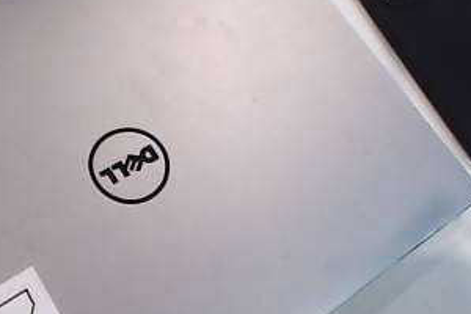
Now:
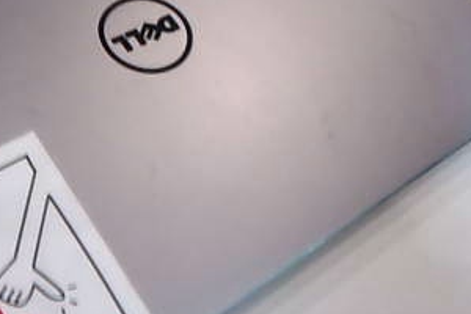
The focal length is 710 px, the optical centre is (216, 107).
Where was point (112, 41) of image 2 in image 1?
[100, 174]
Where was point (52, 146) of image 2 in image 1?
[48, 280]
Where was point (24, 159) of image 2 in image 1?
[24, 293]
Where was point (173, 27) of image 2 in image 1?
[153, 157]
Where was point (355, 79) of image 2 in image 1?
[311, 199]
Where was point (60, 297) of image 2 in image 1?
out of view
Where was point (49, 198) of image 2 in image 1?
out of view
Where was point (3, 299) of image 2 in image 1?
out of view
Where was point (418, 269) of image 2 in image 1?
out of view
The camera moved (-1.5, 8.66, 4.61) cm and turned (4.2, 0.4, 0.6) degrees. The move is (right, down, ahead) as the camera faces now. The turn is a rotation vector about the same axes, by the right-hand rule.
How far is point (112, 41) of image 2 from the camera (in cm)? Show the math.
Same point in image 1: (100, 174)
Lens distortion: small
With the camera's turn undone = (100, 174) rotated by (-4.2, -0.4, -0.6) degrees = (95, 228)
Disparity in y = 228 - 41 = 187 px
Pixels from centre = 228 - 107 = 121 px
Depth = (focal length * move down - pixels from centre * move ahead) / disparity = (710 * 8.66 - 121 * 4.61) / 187 = (6148.6 - 557.81) / 187 = 5590.79 / 187 = 29.9 cm
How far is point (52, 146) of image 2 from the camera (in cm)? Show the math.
Same point in image 1: (48, 280)
Lens distortion: small
With the camera's turn undone = (48, 280) rotated by (-4.2, -0.4, -0.6) degrees = (41, 338)
Disparity in y = 338 - 146 = 192 px
Pixels from centre = 338 - 107 = 231 px
Depth = (focal length * move down - pixels from centre * move ahead) / disparity = (710 * 8.66 - 231 * 4.61) / 192 = (6148.6 - 1064.91) / 192 = 5083.69 / 192 = 26.5 cm
